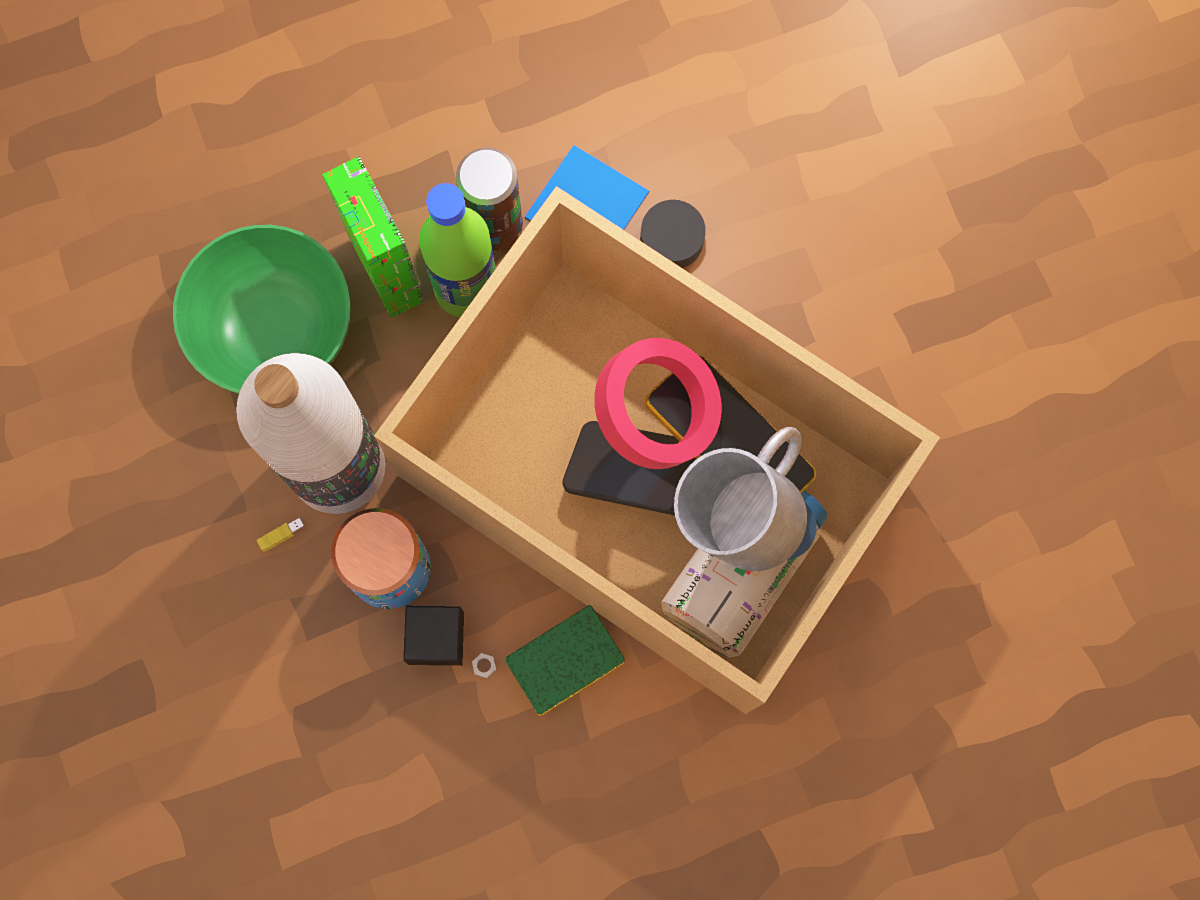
The segment joining the box @ <374, 236> and the nut @ <480, 658> has a length of 0.4 metres.
Relative to the camera, the nut @ <480, 658> sits at a depth of 1.5 metres.
The bowl @ <259, 303> is at a depth of 1.6 metres.
The estimated depth of the box @ <374, 236> from the camera is 1.4 metres.
Measured from the camera, the bottle @ <455, 249> is 1.4 metres away.
The distance between the lens and the spot at <650, 647> is 1.5 metres.
In the real scene, the spot at <1116, 151> and the bottle @ <455, 249> are separated by 0.7 metres, point to point.
The depth of the spot at <1090, 194> is 1.6 metres.
